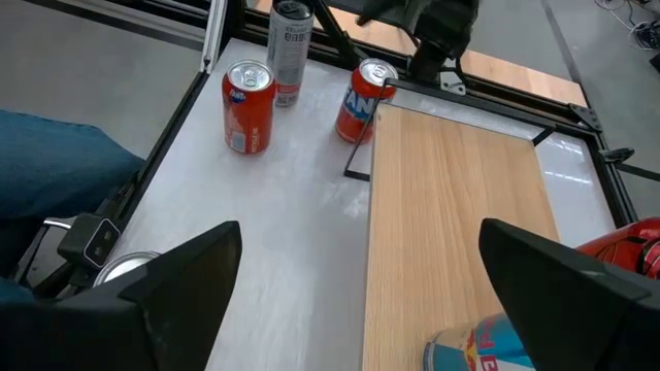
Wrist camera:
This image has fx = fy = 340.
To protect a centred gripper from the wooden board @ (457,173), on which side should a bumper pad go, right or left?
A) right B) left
A

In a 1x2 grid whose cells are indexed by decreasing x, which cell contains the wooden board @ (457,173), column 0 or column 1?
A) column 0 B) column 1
A

